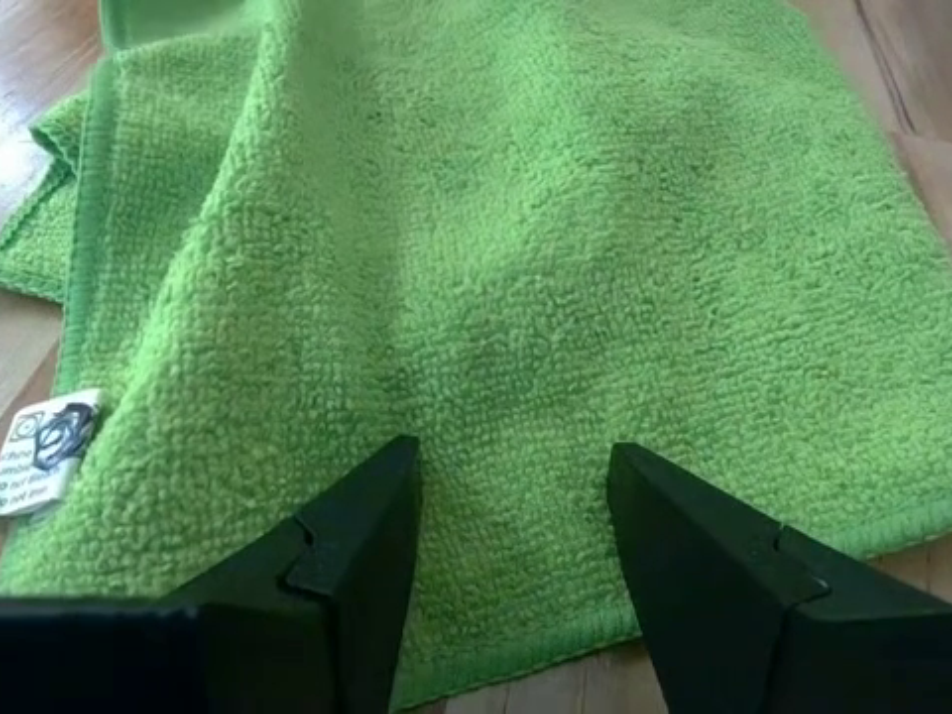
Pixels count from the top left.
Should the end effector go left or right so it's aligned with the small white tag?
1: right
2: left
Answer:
2
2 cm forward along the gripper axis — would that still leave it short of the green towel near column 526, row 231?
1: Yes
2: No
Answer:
1
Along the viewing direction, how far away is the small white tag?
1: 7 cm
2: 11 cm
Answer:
2
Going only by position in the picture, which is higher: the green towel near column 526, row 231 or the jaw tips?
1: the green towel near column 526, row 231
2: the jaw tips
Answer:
1
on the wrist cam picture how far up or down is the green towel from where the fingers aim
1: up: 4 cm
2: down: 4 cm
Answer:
1
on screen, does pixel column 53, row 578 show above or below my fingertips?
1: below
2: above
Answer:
1
